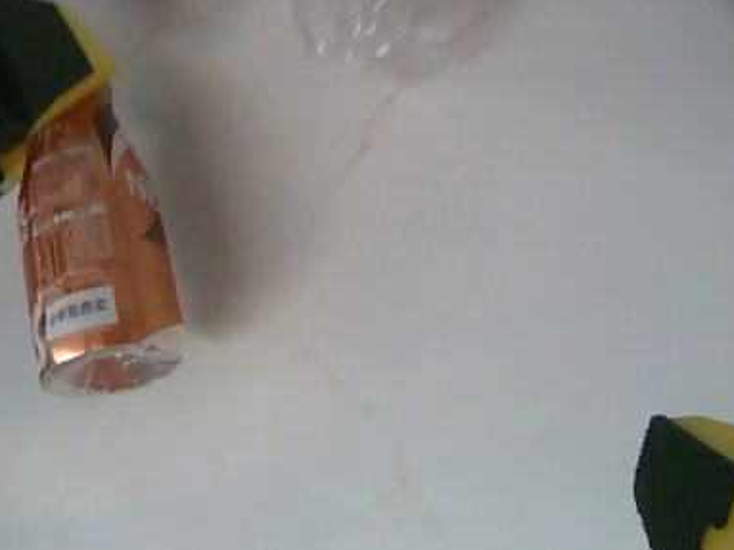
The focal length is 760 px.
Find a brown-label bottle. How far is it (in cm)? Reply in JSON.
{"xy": [100, 276], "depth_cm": 26.8}
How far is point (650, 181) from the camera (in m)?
0.22
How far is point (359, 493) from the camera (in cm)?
26.5
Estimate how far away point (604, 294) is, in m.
0.22
